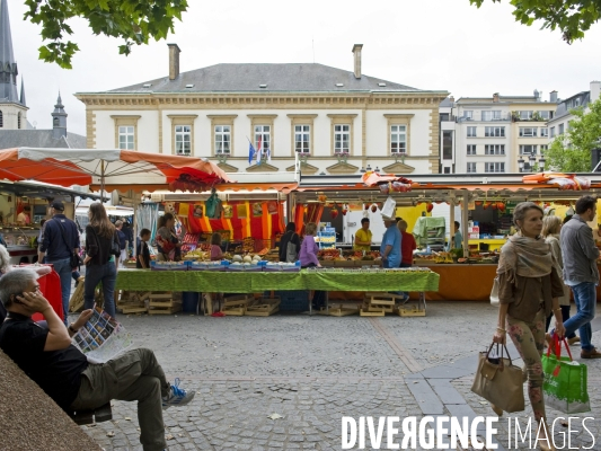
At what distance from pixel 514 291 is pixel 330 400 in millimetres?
1898

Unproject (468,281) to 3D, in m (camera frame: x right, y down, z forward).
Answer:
(3.50, 1.16, 11.49)

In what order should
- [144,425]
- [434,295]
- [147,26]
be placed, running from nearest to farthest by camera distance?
[144,425] → [147,26] → [434,295]

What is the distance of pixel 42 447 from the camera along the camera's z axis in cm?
254

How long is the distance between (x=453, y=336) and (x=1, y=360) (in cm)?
632

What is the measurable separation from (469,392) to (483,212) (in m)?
18.2

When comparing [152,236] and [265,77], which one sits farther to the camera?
[265,77]

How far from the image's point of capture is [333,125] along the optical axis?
124ft

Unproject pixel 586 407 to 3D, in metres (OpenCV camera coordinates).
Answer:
(2.05, 1.31, 3.96)

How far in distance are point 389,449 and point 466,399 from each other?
127 centimetres

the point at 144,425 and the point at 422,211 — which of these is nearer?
the point at 144,425

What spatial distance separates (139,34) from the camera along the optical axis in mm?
5504

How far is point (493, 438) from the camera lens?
157 inches

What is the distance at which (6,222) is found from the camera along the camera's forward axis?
673 inches

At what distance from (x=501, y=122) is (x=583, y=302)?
7769 cm

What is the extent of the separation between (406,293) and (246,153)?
94.6ft

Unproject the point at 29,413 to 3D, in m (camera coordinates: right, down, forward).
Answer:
(-1.29, 0.89, 2.61)

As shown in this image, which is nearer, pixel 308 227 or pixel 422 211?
pixel 308 227

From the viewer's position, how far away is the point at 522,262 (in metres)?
3.91

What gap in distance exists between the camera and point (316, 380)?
5.49 metres

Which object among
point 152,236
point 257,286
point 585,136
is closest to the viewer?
point 257,286

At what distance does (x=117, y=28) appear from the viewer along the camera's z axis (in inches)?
207

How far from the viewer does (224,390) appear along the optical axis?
5.13m
